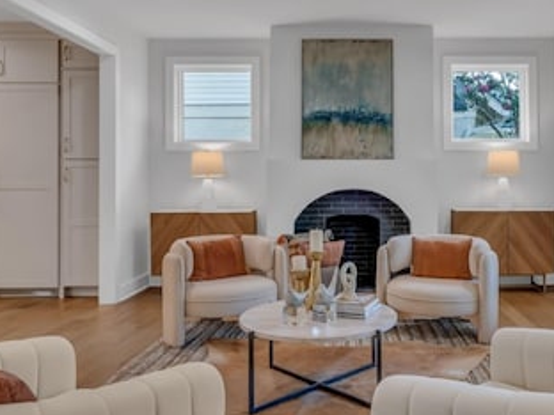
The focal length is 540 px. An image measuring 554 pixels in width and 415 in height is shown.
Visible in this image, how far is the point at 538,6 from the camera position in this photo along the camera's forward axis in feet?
14.1

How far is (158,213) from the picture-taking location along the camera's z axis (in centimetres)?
562

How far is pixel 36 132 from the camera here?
17.9ft

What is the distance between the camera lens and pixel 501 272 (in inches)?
201

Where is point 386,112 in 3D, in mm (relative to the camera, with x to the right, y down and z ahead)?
(1103, -955, 5225)

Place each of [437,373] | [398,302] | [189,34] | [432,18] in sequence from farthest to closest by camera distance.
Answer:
[189,34]
[432,18]
[398,302]
[437,373]

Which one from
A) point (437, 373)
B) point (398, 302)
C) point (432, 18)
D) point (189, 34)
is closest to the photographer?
point (437, 373)

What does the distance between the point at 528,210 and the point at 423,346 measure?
2431 mm

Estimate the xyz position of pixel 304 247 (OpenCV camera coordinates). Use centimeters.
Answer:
(18, 23, 318)

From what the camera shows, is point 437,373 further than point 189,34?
No

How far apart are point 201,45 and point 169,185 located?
1.54 m

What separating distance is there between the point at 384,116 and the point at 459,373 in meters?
2.85

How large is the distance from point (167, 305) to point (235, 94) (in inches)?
109

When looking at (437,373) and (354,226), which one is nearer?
(437,373)

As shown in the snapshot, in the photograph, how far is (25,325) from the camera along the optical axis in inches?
184

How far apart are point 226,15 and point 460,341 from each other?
11.3 feet

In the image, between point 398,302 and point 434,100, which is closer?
point 398,302

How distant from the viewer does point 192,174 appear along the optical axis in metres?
5.66

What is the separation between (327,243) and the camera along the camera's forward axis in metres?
4.23

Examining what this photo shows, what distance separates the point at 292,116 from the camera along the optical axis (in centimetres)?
538

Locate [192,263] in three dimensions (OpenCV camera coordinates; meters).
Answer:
(-0.57, 0.39, 3.97)

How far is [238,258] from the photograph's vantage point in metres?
4.17

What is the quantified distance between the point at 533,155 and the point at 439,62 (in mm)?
1418
